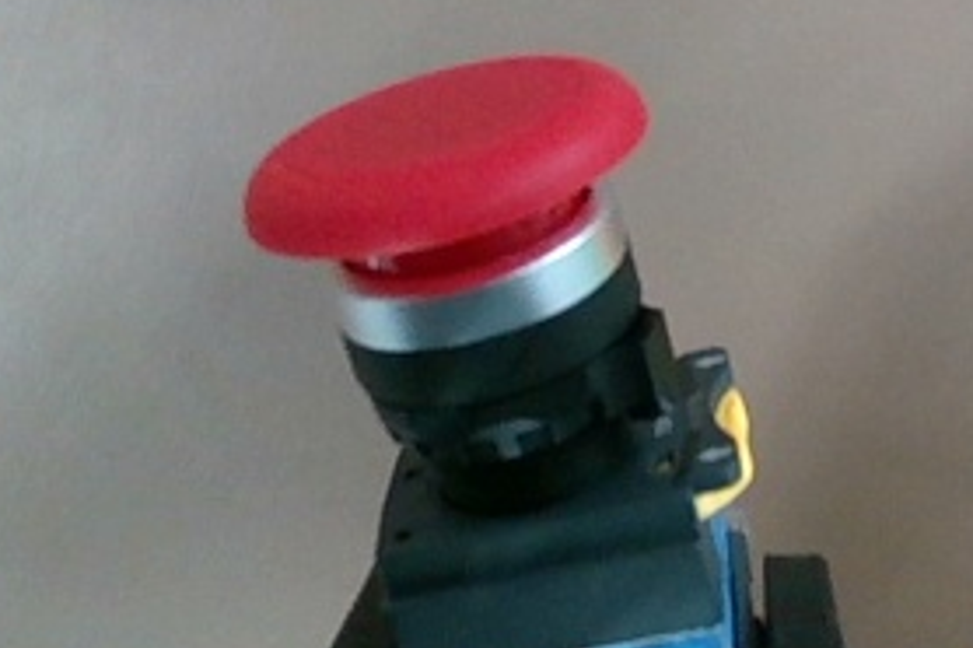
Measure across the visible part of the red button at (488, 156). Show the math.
Actual size ≈ 3.7 cm
Edges: (261, 170), (631, 148)
Size in the image = √((631 - 261)² + (170 - 148)²) = 371 px
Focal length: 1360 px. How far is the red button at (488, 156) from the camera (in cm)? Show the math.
Distance from the camera = focal length · actual size / size in the image = 1360 · 3.7 / 371 = 13.6 cm
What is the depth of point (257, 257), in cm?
31.9
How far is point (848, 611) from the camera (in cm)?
37.6
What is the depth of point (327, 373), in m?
0.332
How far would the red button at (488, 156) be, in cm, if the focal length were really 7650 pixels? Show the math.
Distance from the camera = focal length · actual size / size in the image = 7650 · 3.7 / 371 = 76.3 cm
